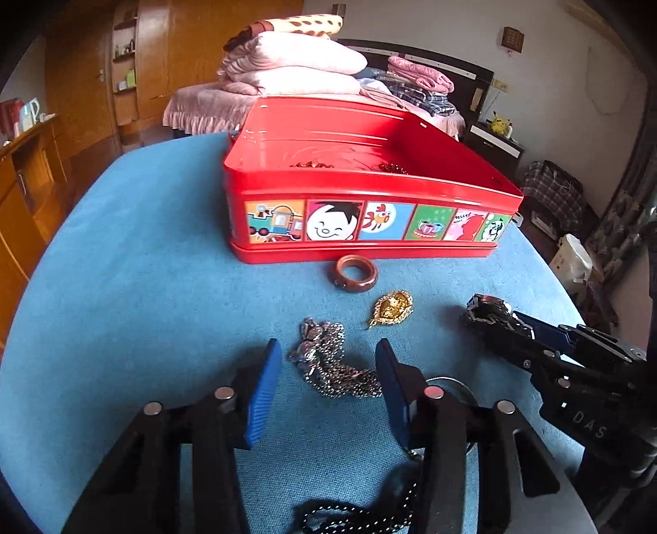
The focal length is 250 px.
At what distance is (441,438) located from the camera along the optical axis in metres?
0.05

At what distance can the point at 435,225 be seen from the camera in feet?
0.52

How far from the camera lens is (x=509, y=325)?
0.12 meters

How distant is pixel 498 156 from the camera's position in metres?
1.47

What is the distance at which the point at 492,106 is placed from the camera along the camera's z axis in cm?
149.5

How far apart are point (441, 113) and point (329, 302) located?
1.84m

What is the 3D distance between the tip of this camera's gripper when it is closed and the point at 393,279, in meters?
0.07

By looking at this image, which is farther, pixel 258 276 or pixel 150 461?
pixel 258 276

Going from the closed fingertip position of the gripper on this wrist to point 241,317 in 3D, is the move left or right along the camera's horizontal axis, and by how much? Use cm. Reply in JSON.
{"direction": "left", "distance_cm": 4.8}

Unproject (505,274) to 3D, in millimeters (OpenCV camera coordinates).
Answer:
(160, -5, 189)

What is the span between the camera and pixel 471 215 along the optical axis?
0.515ft

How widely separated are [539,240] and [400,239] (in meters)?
1.85

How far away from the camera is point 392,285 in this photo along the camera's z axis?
16.2cm

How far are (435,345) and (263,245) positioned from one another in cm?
12.0

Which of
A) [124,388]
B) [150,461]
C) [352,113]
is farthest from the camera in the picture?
[352,113]

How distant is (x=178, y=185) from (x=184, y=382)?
205 mm

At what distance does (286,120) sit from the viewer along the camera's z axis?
0.29 metres

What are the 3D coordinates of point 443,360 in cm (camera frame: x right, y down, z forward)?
(6.6, 4.6, 13.0)

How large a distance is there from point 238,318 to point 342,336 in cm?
5.8

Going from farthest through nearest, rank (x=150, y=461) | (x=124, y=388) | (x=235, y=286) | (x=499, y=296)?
1. (x=499, y=296)
2. (x=235, y=286)
3. (x=124, y=388)
4. (x=150, y=461)

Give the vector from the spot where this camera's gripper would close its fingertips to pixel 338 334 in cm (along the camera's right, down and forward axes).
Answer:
(0.5, -0.6, 0.1)

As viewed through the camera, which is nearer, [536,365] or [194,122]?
[536,365]

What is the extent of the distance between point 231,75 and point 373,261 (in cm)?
128.4

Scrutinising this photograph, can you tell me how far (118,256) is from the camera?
0.15m

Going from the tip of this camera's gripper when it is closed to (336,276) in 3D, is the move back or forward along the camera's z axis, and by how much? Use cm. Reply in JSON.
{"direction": "forward", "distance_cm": 2.1}

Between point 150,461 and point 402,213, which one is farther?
point 402,213

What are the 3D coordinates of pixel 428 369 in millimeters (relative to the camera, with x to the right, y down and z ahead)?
(55, 50, 125)
